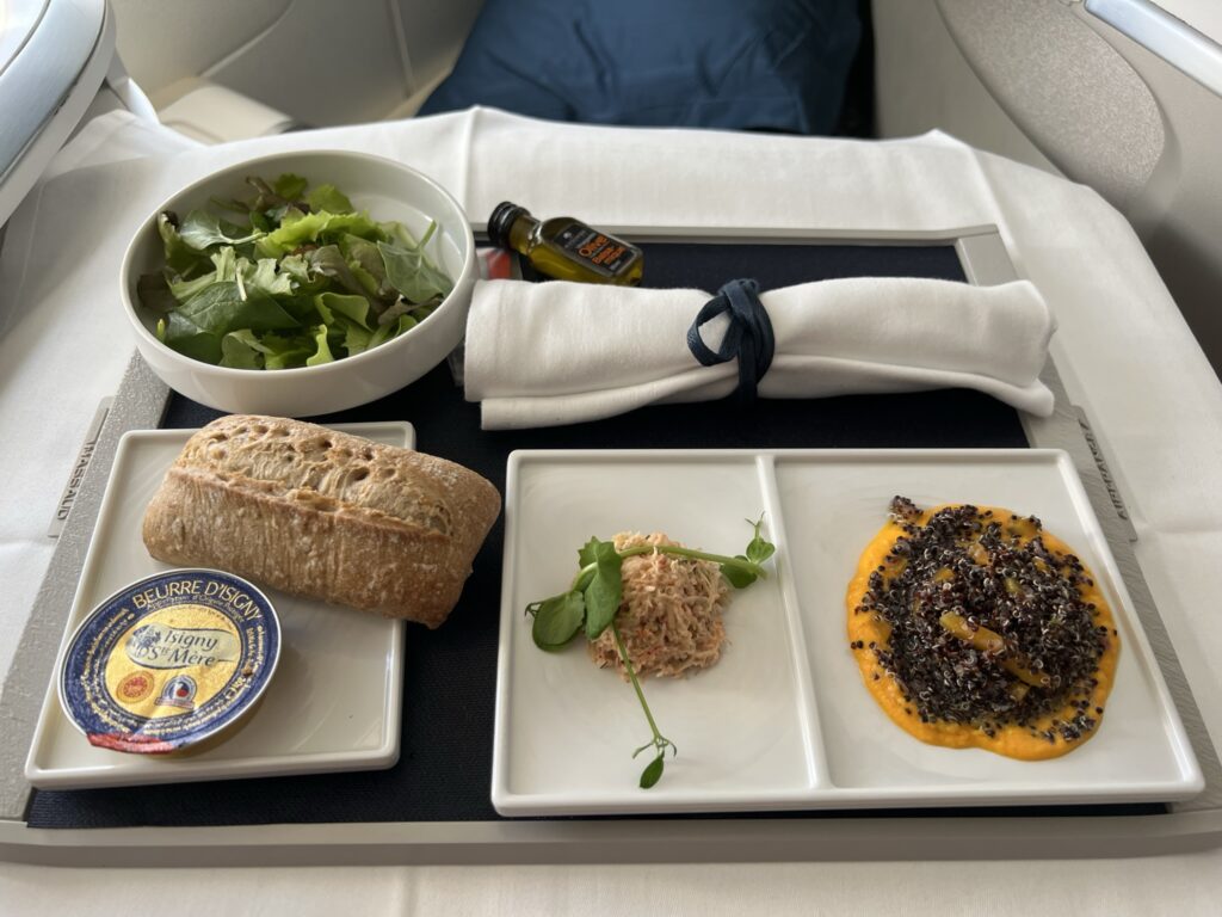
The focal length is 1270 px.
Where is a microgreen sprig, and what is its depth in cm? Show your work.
Location: (604, 607)
Opposite edges: (548, 651), (760, 516)
Size in pixels = sqrt((760 - 548)^2 + (651 - 516)^2) = 251 px
Physical size ≈ 8.2 cm
Depth = focal length * physical size / size in pixels = 1270 * 8.2 / 251 = 41.5 cm
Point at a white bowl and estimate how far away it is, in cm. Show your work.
Location: (344, 373)
Opposite edges: (141, 351), (470, 237)
Size in pixels = sqrt((470 - 141)^2 + (351 - 237)^2) = 348 px
Physical size ≈ 13.0 cm
Depth = focal length * physical size / size in pixels = 1270 * 13.0 / 348 = 47.4 cm
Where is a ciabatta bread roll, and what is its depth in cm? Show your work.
Location: (322, 515)
Opposite edges: (161, 488), (481, 542)
Size in pixels = sqrt((481 - 161)^2 + (542 - 488)^2) = 325 px
Physical size ≈ 10.6 cm
Depth = focal length * physical size / size in pixels = 1270 * 10.6 / 325 = 41.4 cm
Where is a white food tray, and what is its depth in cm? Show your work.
Location: (785, 645)
Opposite edges: (503, 620), (1158, 674)
Size in pixels = sqrt((1158 - 503)^2 + (674 - 620)^2) = 657 px
Physical size ≈ 21.4 cm
Depth = focal length * physical size / size in pixels = 1270 * 21.4 / 657 = 41.4 cm
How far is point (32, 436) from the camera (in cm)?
49.3
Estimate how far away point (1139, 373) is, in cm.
53.2
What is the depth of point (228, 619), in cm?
39.8
